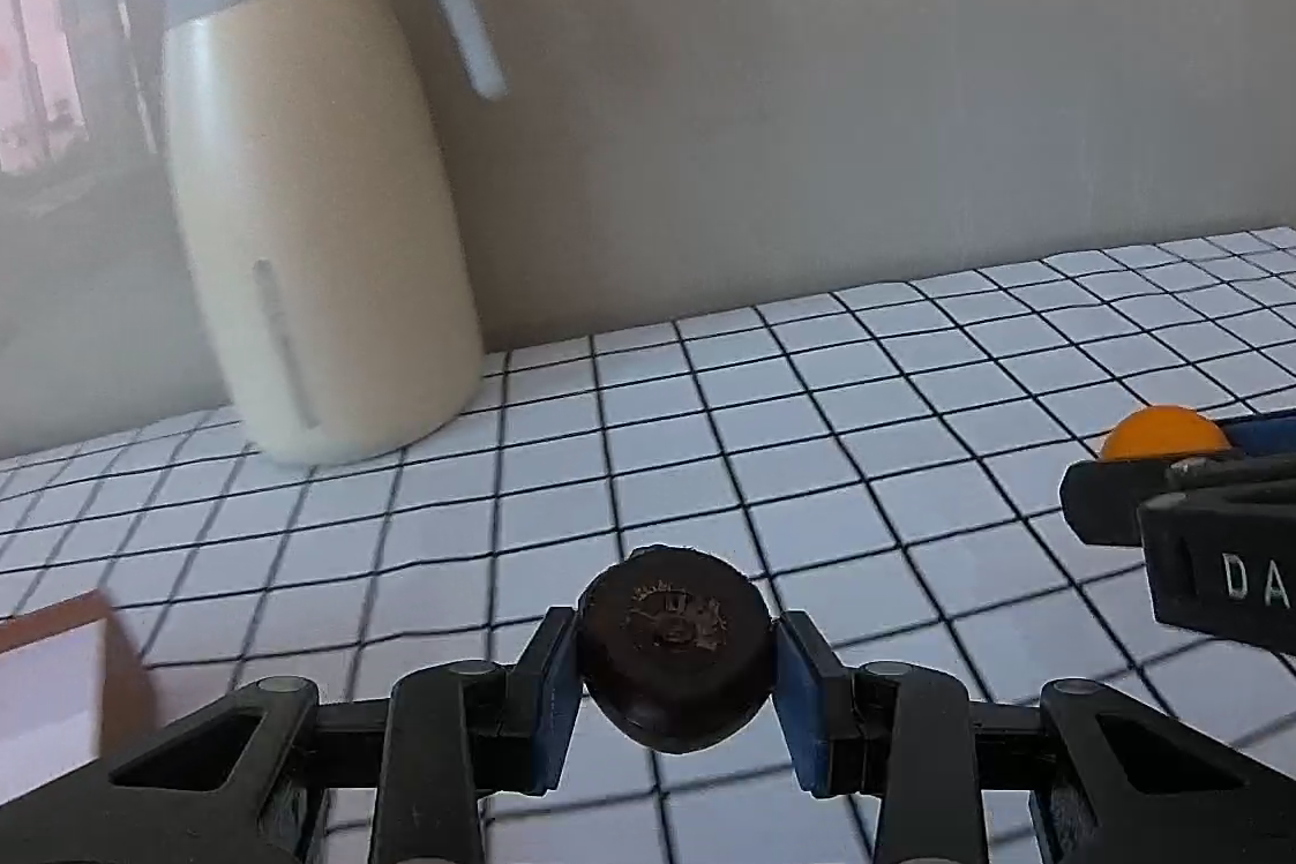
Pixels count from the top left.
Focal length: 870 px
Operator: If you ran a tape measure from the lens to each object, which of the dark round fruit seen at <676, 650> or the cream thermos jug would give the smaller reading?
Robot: the dark round fruit
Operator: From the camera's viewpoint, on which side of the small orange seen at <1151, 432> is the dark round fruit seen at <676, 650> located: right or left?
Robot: left
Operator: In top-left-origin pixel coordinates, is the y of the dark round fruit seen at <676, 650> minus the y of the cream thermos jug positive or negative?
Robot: positive
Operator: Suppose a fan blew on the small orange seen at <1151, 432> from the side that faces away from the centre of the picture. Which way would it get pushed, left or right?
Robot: left
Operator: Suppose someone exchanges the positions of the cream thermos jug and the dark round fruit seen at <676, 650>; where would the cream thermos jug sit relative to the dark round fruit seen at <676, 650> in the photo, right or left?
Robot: right
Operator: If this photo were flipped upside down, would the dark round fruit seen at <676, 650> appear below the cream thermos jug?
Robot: no
